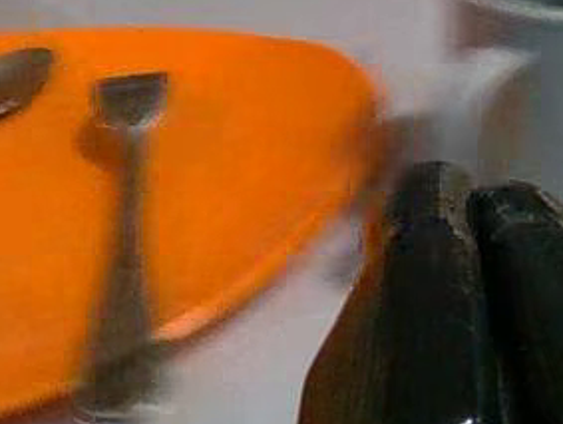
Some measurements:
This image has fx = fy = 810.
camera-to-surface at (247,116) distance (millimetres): 310
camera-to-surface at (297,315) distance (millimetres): 223
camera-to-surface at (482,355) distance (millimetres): 63
